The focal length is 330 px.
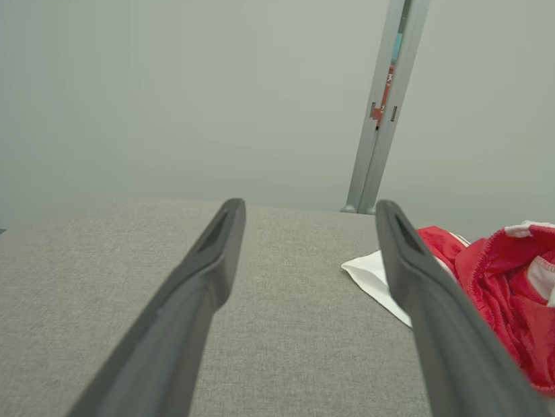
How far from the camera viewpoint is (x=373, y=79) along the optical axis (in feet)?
2.29

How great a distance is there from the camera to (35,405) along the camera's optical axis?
8.87 inches

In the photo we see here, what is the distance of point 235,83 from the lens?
2.322 feet

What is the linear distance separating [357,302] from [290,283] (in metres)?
0.07

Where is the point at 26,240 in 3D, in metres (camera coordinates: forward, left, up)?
(0.392, 0.287, -0.036)

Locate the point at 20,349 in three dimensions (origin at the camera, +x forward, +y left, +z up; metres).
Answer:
(0.260, 0.194, -0.107)

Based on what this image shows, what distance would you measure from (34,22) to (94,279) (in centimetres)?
63.0

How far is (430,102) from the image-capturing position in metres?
0.72

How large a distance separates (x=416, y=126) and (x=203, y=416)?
72.1cm

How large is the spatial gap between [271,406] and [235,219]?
195 millimetres

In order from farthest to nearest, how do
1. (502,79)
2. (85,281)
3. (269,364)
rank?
(502,79)
(85,281)
(269,364)

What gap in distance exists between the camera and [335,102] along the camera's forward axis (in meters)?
0.72

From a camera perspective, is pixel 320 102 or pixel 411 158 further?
pixel 411 158

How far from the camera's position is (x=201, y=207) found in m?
0.49

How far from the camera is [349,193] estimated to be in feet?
2.72

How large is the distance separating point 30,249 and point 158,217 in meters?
0.14

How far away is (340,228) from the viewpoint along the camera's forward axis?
0.47 metres

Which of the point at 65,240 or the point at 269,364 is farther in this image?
the point at 65,240

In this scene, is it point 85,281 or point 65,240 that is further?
point 65,240

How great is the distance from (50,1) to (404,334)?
840 millimetres

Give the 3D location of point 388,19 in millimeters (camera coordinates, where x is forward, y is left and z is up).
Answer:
(644, -229, 389)

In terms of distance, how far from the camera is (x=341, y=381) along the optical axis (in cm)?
25.5

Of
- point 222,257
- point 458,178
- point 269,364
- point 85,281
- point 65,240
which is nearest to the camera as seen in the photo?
point 222,257
